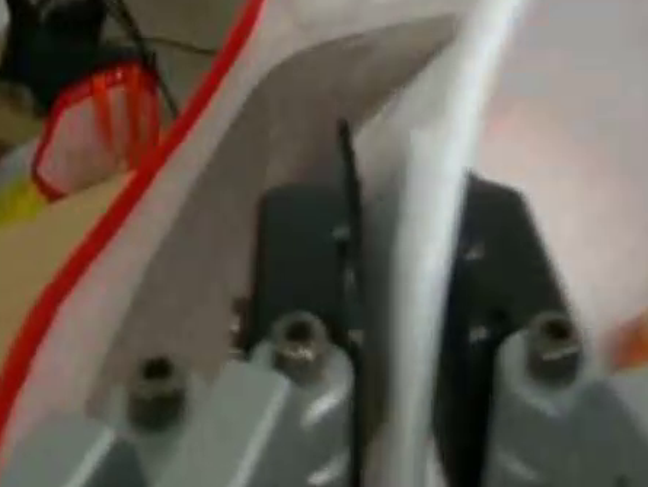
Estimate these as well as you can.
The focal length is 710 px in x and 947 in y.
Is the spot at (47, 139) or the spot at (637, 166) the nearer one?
The spot at (637, 166)
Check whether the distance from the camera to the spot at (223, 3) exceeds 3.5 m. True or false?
False
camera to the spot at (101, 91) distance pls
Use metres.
Approx. 1.44 m
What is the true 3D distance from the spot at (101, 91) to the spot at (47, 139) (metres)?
Approx. 0.16 m
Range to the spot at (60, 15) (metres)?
Approx. 2.02 m
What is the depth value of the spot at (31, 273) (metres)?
Approx. 0.51 m
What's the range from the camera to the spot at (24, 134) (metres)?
Approx. 1.57 m
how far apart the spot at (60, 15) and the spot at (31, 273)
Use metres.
Approx. 1.69 m
